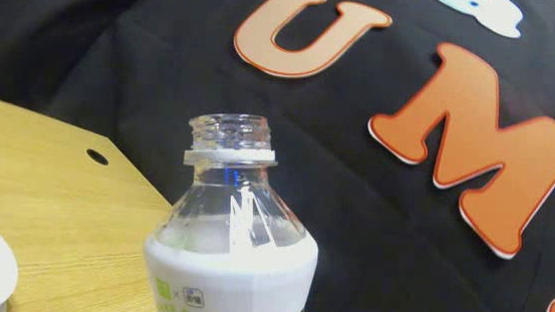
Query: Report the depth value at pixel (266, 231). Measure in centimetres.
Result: 8.8cm.
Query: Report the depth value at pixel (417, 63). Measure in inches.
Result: 22.7in or so.
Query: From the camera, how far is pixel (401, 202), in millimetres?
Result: It's roughly 520mm from the lens.
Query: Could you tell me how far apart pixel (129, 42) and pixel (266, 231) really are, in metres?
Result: It comes to 0.937m.
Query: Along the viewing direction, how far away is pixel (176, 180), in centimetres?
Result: Pixel (176, 180) sits about 67.4cm away.
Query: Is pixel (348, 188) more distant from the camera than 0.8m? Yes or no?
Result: no
